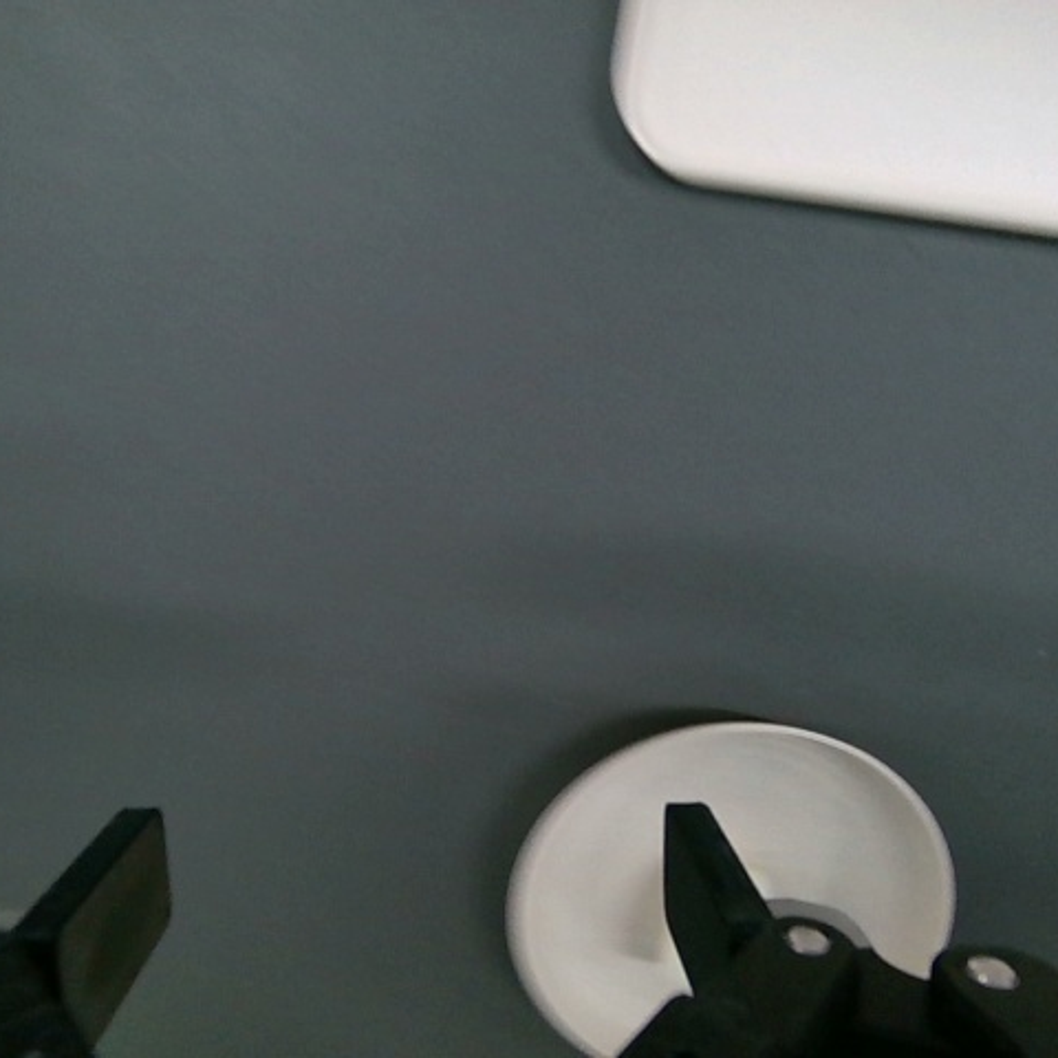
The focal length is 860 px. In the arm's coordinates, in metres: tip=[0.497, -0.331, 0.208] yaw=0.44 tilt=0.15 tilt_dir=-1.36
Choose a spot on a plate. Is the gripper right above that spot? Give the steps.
Plate: at (840, 827)
Going straight down, the gripper lands at: (465, 564)
Error right in the image ~ 0.176 m
Error up in the image ~ -0.129 m
Image right, in the arm's axes = (cos(yaw), sin(yaw)) = (cos(0.44), sin(0.44)) = (0.905, 0.426)
Image up, in the arm's axes = (-sin(yaw), cos(yaw)) = (-0.426, 0.905)
Move = error right * image right + error up * image up = 0.176 * (0.905, 0.426) + (-0.129) * (-0.426, 0.905) = (0.214, -0.042) m
Target = tip + move = (0.497, -0.331) + (0.214, -0.042) = (0.711, -0.373) m
Distance to move = sqrt(0.214**2 + (-0.042)**2) = 0.218 m
Lined up (within 0.02 m)? 0.218 >= 0.02, so no
